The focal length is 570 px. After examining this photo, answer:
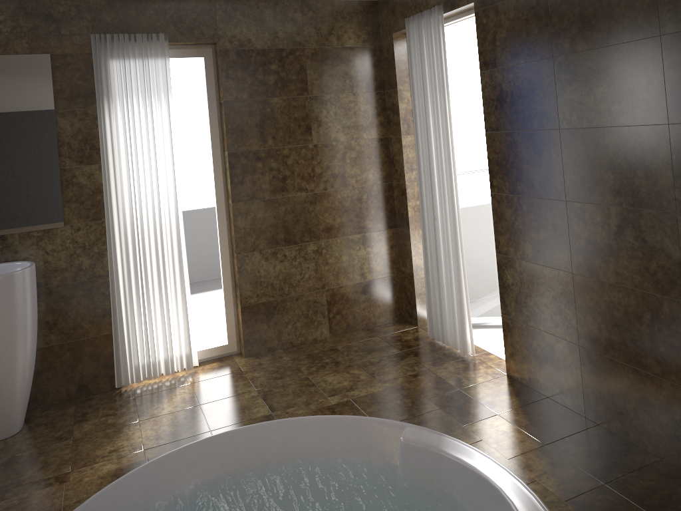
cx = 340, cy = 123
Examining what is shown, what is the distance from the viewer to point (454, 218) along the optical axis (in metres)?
3.66

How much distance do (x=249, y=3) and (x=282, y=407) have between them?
2613 mm

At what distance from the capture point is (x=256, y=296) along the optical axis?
4.02 m

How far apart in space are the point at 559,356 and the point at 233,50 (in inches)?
109

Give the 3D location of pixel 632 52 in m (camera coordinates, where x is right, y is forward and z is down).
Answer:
(1.24, 2.43, -0.30)

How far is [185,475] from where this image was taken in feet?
7.95

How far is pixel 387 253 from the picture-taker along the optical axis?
4.44 m

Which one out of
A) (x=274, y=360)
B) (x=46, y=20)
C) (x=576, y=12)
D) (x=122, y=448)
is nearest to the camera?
(x=576, y=12)

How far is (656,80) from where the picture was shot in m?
2.34

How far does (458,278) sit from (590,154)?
135 centimetres

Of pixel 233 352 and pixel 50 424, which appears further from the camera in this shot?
pixel 233 352

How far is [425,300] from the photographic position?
14.2 feet

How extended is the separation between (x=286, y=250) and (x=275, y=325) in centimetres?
53

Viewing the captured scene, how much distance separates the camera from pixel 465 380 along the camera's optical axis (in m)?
3.35

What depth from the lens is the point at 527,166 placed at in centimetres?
308

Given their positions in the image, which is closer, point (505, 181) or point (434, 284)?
point (505, 181)

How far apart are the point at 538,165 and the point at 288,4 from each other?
215 centimetres

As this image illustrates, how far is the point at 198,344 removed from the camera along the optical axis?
14.4 ft

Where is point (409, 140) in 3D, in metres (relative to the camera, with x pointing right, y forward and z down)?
(0.52, 4.33, 0.13)

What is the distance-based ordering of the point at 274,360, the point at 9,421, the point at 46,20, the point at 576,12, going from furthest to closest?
1. the point at 274,360
2. the point at 46,20
3. the point at 9,421
4. the point at 576,12

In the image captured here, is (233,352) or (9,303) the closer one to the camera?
(9,303)

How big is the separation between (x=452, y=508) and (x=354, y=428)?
22.7 inches

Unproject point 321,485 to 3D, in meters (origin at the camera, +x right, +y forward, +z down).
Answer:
(-0.08, 2.35, 1.48)
